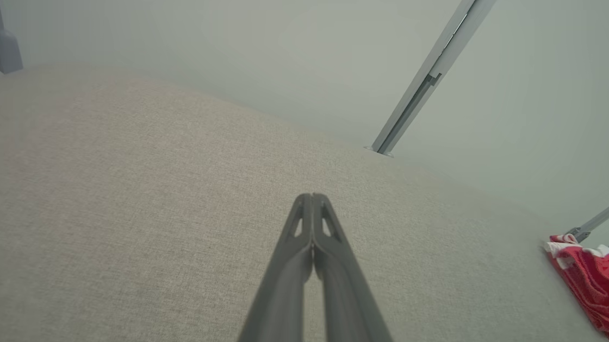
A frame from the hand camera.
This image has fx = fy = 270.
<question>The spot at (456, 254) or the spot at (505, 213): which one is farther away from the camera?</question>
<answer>spot at (505, 213)</answer>
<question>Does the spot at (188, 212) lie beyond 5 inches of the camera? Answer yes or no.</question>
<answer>yes</answer>
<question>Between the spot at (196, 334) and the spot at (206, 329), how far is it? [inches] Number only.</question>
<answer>0.3</answer>
